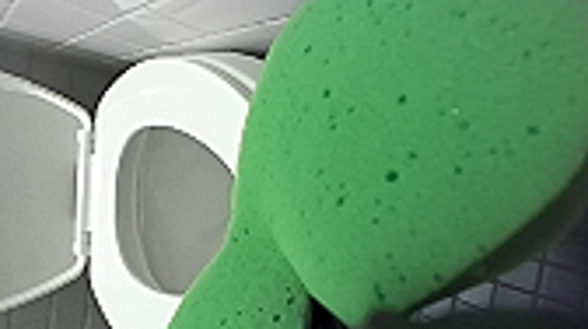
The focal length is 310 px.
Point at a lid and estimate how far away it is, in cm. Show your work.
Location: (47, 131)
Opposite edges: (45, 92), (45, 292)
Apparent size = 292 - 92 = 200 px
True size ~ 31.5 cm
Distance from the camera = focal length * true size / apparent size = 310 * 31.5 / 200 = 48.8 cm
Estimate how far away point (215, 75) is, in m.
0.32
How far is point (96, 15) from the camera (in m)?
0.35
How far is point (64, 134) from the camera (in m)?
0.50
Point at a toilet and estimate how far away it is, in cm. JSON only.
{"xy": [117, 180], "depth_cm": 47.8}
